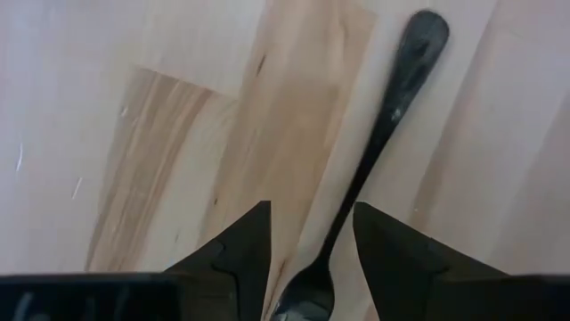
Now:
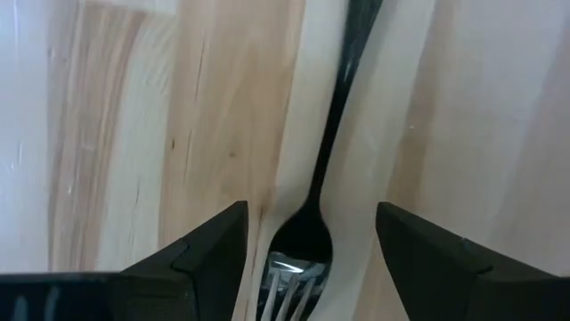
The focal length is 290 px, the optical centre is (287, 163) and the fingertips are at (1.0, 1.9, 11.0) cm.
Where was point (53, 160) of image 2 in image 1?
[105, 200]
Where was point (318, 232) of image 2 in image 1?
[324, 283]
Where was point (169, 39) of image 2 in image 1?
[229, 116]
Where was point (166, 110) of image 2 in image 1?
[215, 172]
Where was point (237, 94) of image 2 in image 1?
[279, 166]
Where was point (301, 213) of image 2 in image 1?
[313, 268]
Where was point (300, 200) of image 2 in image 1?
[314, 256]
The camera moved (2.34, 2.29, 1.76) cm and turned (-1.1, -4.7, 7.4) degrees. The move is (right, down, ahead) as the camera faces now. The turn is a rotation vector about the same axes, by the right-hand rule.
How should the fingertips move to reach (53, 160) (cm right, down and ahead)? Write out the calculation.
Match in image 1: (105, 200)
Lens distortion: small
Without the rotation = (105, 200) rotated by (1.1, 4.7, -7.4) degrees = (143, 213)
Parallax in x = 143 − 53 = 90 px
Pixels from centre = 143 − 287 = -144 px
Depth = (focal length × move right − pixels from centre × move ahead) / parallax = (290 × 2.34 − (-144) × 1.76) / 90 = (678.6 − (-253.44)) / 90 = 932.04 / 90 = 10.4 cm
Right of the camera = (x − centre x) × depth / focal length = (53 − 287) × 10.4 / 290 = -8.4 cm
Down from the camera = (y − centre y) × depth / focal length = (160 − 163) × 10.4 / 290 = -0.1 cm
Offset = (right, down, depth) − fingertips = (-8.4, -0.1, 10.4) − (1.0, 1.9, 11.0) = (-9.4, -2.0, -0.6) cm
Between the fingers? no
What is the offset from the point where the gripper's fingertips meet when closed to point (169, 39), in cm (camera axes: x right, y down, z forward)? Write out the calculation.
Match in image 1: (229, 116)
Lens distortion: small
Without the rotation = (229, 116) rotated by (1.1, 4.7, -7.4) degrees = (247, 117)
Parallax in x = 247 − 169 = 78 px
Pixels from centre = 247 − 287 = -40 px
Depth = (focal length × move right − pixels from centre × move ahead) / parallax = (290 × 2.34 − (-40) × 1.76) / 78 = (678.6 − (-70.4)) / 78 = 749 / 78 = 9.6 cm
Right of the camera = (x − centre x) × depth / focal length = (169 − 287) × 9.6 / 290 = -3.9 cm
Down from the camera = (y − centre y) × depth / focal length = (39 − 163) × 9.6 / 290 = -4.1 cm
Offset = (right, down, depth) − fingertips = (-3.9, -4.1, 9.6) − (1.0, 1.9, 11.0) = (-4.9, -6.0, -1.4) cm
Between the fingers? no
